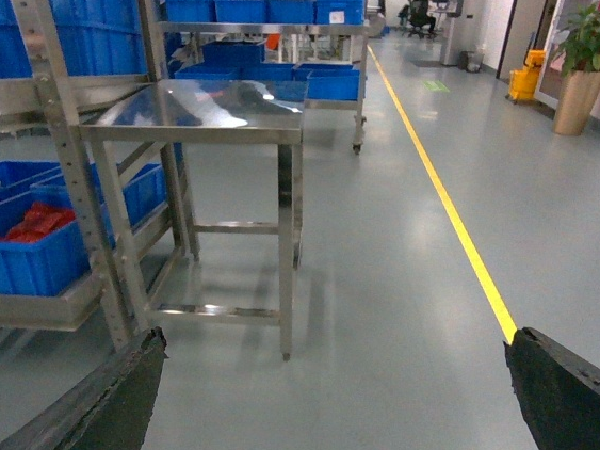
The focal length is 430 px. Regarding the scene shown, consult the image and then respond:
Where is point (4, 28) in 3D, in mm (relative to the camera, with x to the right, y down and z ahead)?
(-867, -578, 1271)

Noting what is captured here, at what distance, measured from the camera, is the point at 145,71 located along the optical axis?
5.334 feet

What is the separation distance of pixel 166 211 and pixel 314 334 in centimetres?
82.0

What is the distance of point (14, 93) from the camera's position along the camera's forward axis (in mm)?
898

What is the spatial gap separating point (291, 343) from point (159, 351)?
143.8cm

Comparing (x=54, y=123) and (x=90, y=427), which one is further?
(x=54, y=123)

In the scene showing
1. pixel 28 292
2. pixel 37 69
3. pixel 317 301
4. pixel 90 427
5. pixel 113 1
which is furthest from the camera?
pixel 317 301

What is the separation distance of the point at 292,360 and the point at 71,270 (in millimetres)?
733

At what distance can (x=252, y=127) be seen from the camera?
1036 millimetres

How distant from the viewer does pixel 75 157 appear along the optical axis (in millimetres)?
1044

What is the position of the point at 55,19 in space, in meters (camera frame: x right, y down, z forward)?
(-0.700, -0.588, 1.241)

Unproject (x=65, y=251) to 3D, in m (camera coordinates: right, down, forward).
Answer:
(-0.649, 0.073, 1.172)

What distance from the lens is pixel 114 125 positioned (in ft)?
3.45

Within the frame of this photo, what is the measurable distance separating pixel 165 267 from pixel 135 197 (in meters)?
0.31

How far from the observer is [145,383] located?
0.09 metres

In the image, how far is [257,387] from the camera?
1308 millimetres

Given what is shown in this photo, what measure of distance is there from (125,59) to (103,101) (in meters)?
0.36

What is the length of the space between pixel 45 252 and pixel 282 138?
0.68m

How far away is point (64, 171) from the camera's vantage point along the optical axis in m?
1.06

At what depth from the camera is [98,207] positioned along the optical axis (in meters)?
1.15

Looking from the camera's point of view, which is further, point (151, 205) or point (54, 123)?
point (151, 205)

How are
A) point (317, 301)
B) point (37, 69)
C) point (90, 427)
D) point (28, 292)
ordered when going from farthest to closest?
point (317, 301) → point (28, 292) → point (37, 69) → point (90, 427)
